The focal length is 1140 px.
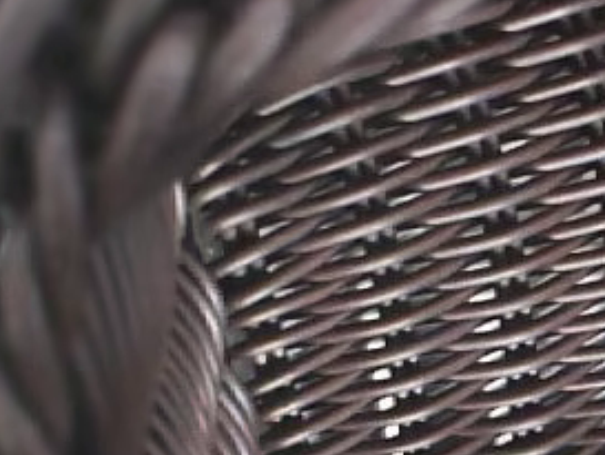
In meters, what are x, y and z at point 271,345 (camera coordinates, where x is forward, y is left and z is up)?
(0.180, 0.005, -0.019)

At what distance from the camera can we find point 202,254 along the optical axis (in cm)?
17.3

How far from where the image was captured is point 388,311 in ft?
0.601

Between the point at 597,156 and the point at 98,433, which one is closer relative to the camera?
the point at 98,433

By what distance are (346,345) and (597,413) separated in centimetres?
4.9

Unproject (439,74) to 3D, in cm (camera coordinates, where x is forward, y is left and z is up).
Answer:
(17.6, -2.1, 2.3)

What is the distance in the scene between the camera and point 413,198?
17.8 cm

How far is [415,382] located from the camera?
18.7 cm

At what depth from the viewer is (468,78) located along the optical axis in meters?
0.177

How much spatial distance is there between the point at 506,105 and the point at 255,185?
4.1 centimetres

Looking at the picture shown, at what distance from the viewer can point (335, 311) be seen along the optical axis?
18.1 centimetres

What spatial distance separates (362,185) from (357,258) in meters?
0.012

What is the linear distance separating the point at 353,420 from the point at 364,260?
0.092ft

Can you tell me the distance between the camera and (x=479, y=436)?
0.193m

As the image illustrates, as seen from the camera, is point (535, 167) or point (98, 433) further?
point (535, 167)

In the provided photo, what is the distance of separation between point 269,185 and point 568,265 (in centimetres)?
5.2

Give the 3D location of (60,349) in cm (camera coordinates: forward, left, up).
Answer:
(7.6, 1.6, -0.8)

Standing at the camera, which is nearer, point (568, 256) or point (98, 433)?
point (98, 433)

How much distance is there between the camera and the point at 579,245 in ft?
0.613

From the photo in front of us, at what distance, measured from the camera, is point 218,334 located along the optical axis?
6.52 inches
